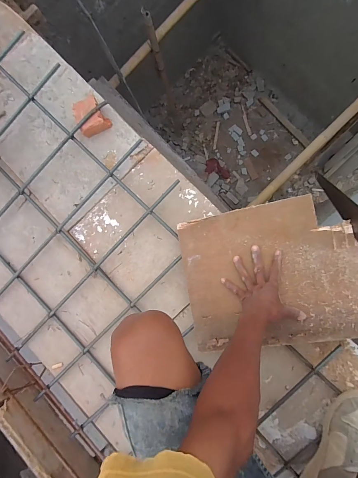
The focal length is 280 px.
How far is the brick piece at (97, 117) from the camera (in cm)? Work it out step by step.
Edge pixels: (81, 100), (99, 133)
Real size ≈ 9.9 cm
Size in the image = √((99 − 81)² + (133 − 100)²) = 38 px
Distance = focal length × real size / size in the image = 280 × 9.9 / 38 = 72.9 cm
